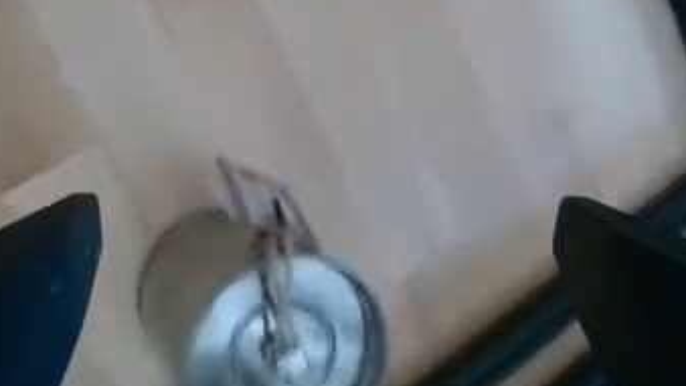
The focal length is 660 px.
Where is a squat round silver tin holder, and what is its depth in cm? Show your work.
Position in the image: (262, 336)
Edge pixels: (172, 372), (348, 269)
Size in pixels = √((348 − 172)² + (372 − 269)²) = 204 px
Actual size ≈ 6.9 cm
Distance from the camera = focal length × actual size ÷ size in pixels = 660 × 6.9 ÷ 204 = 22.3 cm
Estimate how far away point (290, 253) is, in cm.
22.3
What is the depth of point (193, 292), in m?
0.230
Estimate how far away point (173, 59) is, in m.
0.293
